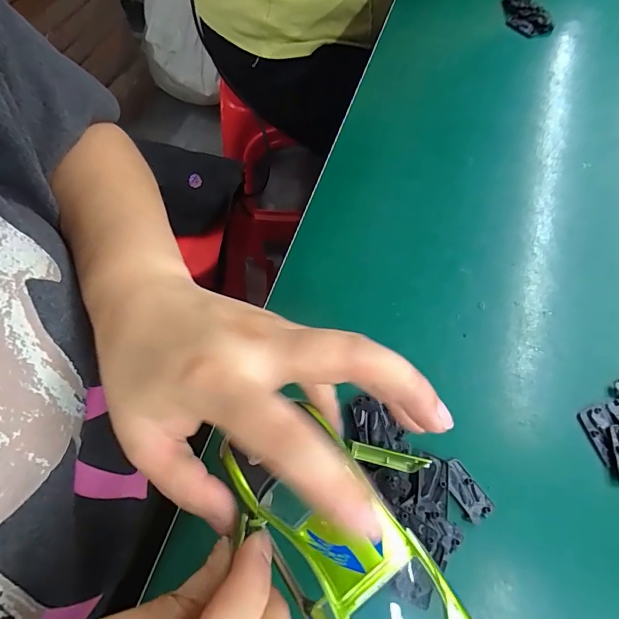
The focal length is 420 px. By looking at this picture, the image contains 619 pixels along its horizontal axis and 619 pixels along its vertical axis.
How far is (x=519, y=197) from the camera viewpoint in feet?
1.081

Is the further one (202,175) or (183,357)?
(202,175)

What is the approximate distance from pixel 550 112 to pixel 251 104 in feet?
1.586

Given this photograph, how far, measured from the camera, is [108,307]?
0.193 metres

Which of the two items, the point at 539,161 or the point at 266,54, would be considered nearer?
the point at 539,161

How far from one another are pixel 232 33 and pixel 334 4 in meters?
0.156

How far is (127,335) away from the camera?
18.0 cm

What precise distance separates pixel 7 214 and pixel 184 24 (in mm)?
1325

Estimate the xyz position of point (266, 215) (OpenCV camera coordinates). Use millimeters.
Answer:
(-104, -226, 1007)

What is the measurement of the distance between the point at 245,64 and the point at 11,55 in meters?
0.497

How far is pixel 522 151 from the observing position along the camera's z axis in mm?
351

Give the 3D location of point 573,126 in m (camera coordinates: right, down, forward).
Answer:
(0.228, -0.158, 0.368)

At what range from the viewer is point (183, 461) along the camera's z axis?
0.589 feet

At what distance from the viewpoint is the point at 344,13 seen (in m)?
0.568

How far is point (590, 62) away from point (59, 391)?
51.1cm

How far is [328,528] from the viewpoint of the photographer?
0.160 metres

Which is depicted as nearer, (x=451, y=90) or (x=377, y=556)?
(x=377, y=556)

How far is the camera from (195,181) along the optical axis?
641 millimetres

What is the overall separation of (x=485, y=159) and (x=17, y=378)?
352 mm

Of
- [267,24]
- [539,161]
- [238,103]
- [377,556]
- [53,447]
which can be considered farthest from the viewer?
[238,103]

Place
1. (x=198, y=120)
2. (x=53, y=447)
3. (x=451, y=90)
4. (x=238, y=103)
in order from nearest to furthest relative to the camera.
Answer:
1. (x=53, y=447)
2. (x=451, y=90)
3. (x=238, y=103)
4. (x=198, y=120)

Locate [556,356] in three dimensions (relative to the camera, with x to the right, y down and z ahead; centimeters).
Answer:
(15.9, 3.0, 27.6)

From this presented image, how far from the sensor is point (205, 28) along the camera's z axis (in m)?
0.648
